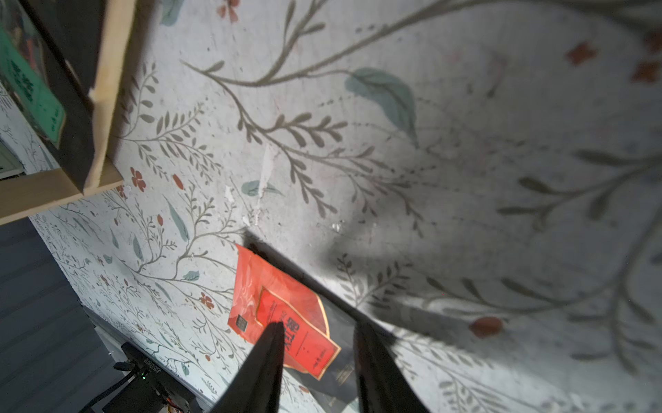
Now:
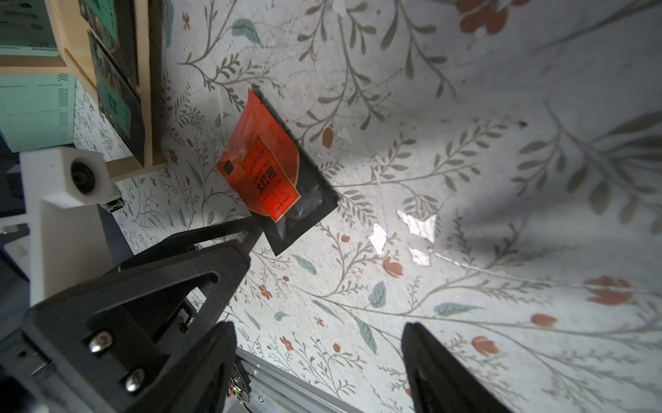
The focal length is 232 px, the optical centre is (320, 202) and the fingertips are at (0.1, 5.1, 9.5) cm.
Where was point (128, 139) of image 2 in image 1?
[54, 147]
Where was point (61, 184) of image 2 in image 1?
out of view
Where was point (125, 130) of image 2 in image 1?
[48, 132]
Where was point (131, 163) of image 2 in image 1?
[59, 183]
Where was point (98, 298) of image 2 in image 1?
out of view
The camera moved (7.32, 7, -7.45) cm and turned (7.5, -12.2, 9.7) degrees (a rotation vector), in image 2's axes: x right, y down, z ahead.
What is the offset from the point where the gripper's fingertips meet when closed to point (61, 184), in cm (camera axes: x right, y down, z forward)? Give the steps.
In image 1: out of view, so can't triangulate
Depth by eye: about 13.0 cm
Right of the camera = (x - centre x) * depth / focal length = (61 - 320) * 13.0 / 232 = -14.5 cm
Down from the camera = (y - centre y) * depth / focal length = (184 - 202) * 13.0 / 232 = -1.0 cm
From the fingertips = (right, down, depth) - fingertips = (-14.5, -1.0, 13.0) - (0.1, 5.1, 9.5) = (-14.6, -6.1, 3.5) cm
Is that point where the fingertips would close? no
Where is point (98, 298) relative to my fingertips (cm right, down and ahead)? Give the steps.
In image 1: out of view, so can't triangulate
Depth by eye: about 10.1 cm
Right of the camera: about -9.7 cm
Down from the camera: about 3.9 cm
From the fingertips = (right, down, depth) - fingertips = (-9.7, 3.9, 10.1) - (0.1, 5.1, 9.5) = (-9.8, -1.2, 0.6) cm
Is that point where the fingertips would close? no
